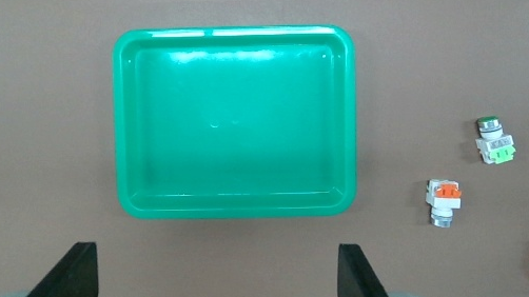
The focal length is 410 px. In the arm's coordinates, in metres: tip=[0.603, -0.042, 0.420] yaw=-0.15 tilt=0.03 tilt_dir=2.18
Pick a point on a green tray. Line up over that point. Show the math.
Green tray: at (235, 119)
Where the gripper would land: (243, 121)
Offset right in the picture ≈ -0.012 m
Offset up in the picture ≈ 0.003 m
Picture right, in the arm's axes = (cos(yaw), sin(yaw)) = (cos(-0.15), sin(-0.15)) = (0.989, -0.149)
Picture up, in the arm's axes = (-sin(yaw), cos(yaw)) = (0.149, 0.989)
Move = offset right × picture right + offset up × picture up = -0.012 × (0.989, -0.149) + 0.003 × (0.149, 0.989) = (-0.011, 0.005) m
Goal = tip + move = (0.603, -0.042) + (-0.011, 0.005) = (0.592, -0.037) m
Length of the move = √((-0.011)² + 0.005²) = 0.012 m
Already lined up (within 0.02 m)? 0.012 < 0.02, so yes
